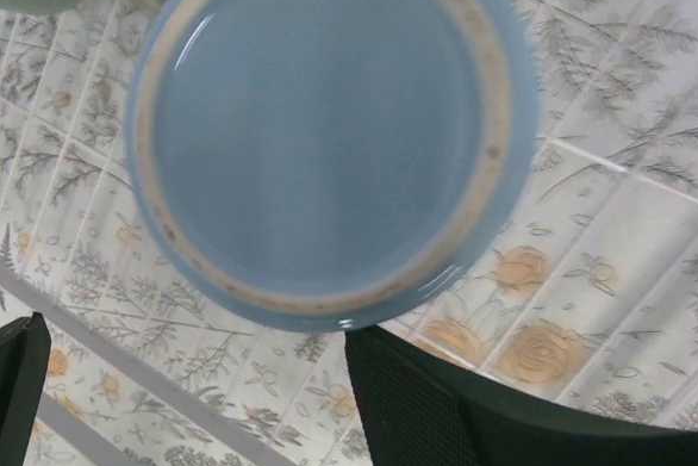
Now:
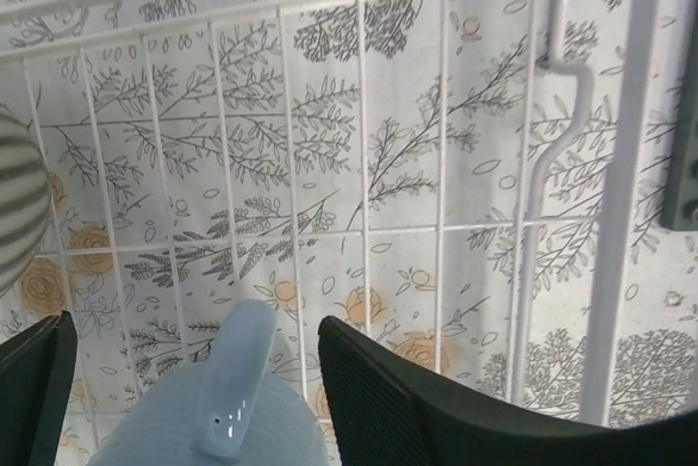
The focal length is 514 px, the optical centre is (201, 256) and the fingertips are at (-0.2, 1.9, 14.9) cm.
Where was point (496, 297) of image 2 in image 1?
[670, 337]
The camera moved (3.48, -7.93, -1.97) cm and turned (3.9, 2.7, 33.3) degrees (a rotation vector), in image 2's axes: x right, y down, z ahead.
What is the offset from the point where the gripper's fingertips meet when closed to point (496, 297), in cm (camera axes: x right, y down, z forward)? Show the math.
Same point in image 1: (670, 337)
Lens distortion: small
Corrected for the turn = (670, 337) rotated by (-3.9, -2.7, -33.3) degrees = (605, 114)
Shift in y = 114 - 297 = -183 px
Pixels from centre = 114 - 256 = -142 px
Depth = (focal length · move down - pixels from centre · move ahead) / shift = (514 · (-7.93) - (-142) · (-1.97)) / (-183) = (-4076.02 - 279.74) / (-183) = -4355.76 / (-183) = 23.8 cm
Right of the camera = (x - centre x) · depth / focal length = (496 - 201) · 23.8 / 514 = 13.7 cm
Down from the camera = (y - centre y) · depth / focal length = (297 - 256) · 23.8 / 514 = 1.9 cm
From the fingertips = (right, down, depth) - fingertips = (13.7, 1.9, 23.8) - (-0.2, 1.9, 14.9) = (13.9, 0.0, 8.9) cm
Would closing now pinch that exact spot? no
